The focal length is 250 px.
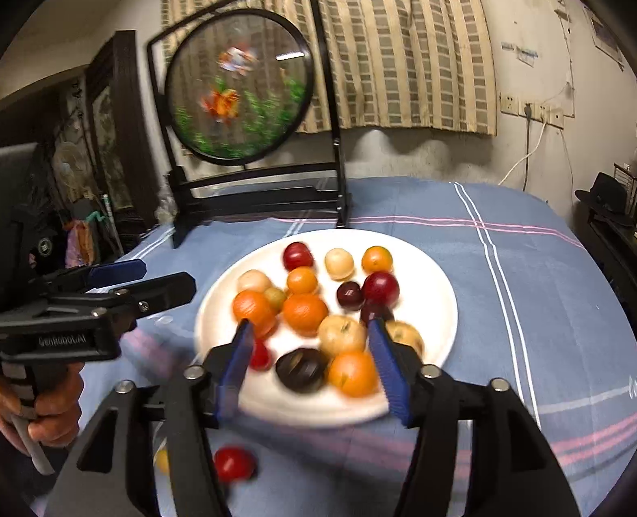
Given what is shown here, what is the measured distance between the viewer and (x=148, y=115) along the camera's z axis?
1.091 meters

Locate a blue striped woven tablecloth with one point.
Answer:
(539,287)

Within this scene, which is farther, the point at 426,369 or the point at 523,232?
the point at 523,232

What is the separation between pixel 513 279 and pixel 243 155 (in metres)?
0.452

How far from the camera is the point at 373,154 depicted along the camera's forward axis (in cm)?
95.0

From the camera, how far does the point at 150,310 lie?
10.5cm

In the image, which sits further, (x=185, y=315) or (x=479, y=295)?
(x=185, y=315)

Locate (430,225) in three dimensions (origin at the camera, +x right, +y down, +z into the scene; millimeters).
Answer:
(171, -51, 354)

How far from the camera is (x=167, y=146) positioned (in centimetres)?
40.7

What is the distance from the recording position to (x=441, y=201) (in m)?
0.404

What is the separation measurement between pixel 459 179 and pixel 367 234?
81.6 cm

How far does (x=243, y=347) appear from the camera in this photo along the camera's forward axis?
0.101 m

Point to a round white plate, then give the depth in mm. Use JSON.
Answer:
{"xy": [438, 279], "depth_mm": 235}

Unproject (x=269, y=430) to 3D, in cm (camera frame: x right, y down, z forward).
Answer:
(-3.8, 13.6, 16.0)

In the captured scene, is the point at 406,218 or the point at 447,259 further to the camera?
the point at 406,218

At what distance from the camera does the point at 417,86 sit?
2.284 ft

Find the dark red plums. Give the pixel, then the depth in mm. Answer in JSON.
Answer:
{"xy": [380, 287], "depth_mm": 230}

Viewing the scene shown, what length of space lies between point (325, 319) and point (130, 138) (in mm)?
1601

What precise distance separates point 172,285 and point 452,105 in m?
0.881

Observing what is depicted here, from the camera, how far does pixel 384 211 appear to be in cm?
41.3
